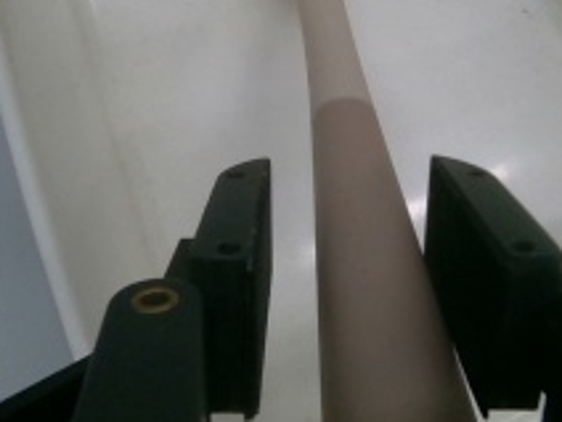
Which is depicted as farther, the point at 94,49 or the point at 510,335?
the point at 94,49

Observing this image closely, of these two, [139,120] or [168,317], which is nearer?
[168,317]

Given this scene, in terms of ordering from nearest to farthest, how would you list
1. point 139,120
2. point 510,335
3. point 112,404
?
point 112,404 < point 510,335 < point 139,120

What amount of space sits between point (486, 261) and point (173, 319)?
42 millimetres

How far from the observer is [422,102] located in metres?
0.21

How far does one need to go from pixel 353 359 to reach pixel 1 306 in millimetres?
132

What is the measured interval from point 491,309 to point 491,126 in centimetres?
14.8

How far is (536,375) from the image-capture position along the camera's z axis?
3.05 inches

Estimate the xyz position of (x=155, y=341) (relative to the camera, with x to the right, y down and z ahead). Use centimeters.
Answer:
(-1.4, 1.4, 6.4)

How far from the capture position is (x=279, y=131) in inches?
7.90

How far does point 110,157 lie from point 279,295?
71 mm

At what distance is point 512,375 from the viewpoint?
0.255ft

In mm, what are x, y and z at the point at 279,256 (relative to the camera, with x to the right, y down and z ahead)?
(0, 14, 185)

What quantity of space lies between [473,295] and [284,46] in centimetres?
15.1

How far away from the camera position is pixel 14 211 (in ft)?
0.60

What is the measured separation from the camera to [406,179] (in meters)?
0.20

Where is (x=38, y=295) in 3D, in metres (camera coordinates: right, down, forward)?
(-0.073, 0.025, 0.176)

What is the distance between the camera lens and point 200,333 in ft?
0.21

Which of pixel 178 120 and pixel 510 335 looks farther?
pixel 178 120

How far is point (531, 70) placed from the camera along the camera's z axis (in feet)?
0.72

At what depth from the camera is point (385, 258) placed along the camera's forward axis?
9.1cm

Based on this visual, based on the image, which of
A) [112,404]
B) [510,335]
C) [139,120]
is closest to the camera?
[112,404]
